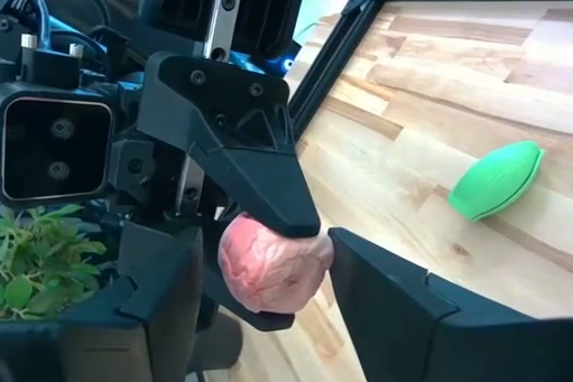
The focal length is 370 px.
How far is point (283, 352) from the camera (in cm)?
52.5
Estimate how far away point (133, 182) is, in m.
0.158
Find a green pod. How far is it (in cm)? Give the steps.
Pixel: (493, 183)
Endpoints: (463, 214), (534, 143)
Apparent size = √((534 - 463)² + (214 - 143)²) = 100 px
Real size ≈ 8.9 cm
Depth = focal length × real size / apparent size = 370 × 8.9 / 100 = 32.9 cm
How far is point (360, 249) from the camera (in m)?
0.089
